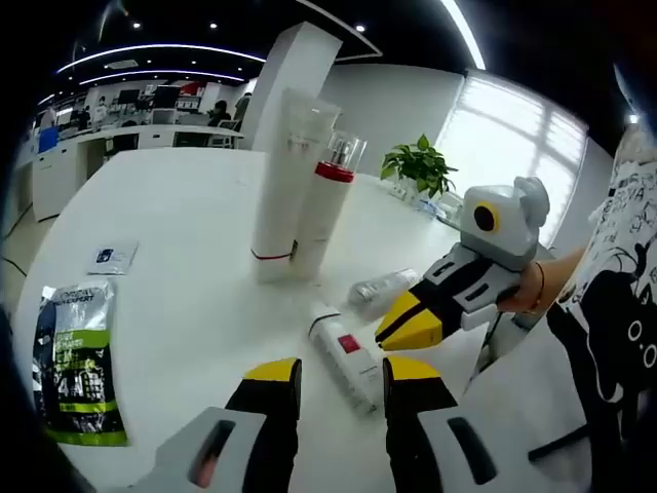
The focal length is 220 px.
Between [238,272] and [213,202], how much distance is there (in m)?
0.197

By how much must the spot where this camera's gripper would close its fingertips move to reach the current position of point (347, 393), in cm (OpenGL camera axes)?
(0.9, -4.8, -1.4)

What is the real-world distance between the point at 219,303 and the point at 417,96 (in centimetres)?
306.8

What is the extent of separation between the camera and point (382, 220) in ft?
1.906

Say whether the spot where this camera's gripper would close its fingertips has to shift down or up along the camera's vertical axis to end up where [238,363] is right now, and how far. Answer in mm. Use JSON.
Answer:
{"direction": "down", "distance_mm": 26}

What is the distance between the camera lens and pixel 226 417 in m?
0.043

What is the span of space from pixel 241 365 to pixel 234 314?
0.165ft

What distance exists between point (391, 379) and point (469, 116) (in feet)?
9.094

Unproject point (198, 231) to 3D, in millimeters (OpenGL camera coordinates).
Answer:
(-188, 39, -247)

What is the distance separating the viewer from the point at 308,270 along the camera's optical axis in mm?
247

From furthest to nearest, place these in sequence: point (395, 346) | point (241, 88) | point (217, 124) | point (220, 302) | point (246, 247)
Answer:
point (241, 88) → point (217, 124) → point (246, 247) → point (220, 302) → point (395, 346)

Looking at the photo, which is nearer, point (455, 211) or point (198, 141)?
point (455, 211)

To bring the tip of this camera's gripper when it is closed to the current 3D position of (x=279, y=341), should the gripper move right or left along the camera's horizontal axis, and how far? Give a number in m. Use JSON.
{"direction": "left", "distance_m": 0.046}

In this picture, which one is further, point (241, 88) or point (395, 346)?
point (241, 88)

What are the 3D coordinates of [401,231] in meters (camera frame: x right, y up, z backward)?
(0.170, 0.077, -0.563)

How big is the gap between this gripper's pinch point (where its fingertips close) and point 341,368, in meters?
0.031

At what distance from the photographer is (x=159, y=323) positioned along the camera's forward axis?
0.414 feet

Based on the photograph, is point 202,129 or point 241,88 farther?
point 241,88

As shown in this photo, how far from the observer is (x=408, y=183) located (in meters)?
1.031

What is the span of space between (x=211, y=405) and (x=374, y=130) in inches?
123.61

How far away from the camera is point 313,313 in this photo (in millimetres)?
176

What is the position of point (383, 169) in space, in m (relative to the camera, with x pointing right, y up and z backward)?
(0.262, 0.527, -1.172)

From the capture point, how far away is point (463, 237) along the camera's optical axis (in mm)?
192

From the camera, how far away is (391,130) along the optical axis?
7.873 feet

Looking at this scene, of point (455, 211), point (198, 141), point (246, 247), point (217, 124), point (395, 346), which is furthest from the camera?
point (217, 124)

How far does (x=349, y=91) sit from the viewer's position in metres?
2.698

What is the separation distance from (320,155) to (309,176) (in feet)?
0.070
